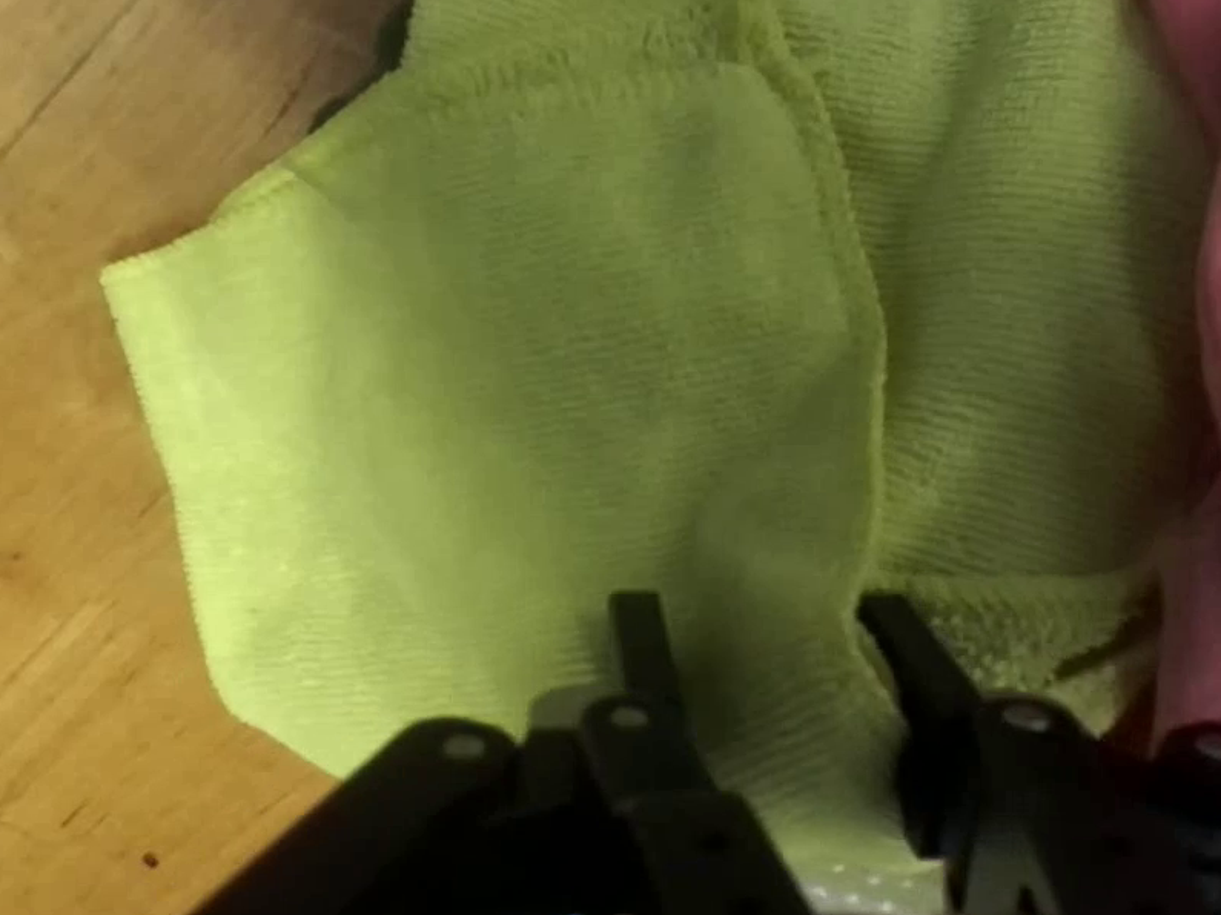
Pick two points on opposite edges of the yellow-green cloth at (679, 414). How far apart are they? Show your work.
Actual span ≈ 19.3 cm
Endpoints: (148, 414), (1197, 414)
Apparent span = 1197 - 148 = 1049 px
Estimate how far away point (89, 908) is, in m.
0.321
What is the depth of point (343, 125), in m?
0.208
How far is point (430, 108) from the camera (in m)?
0.197
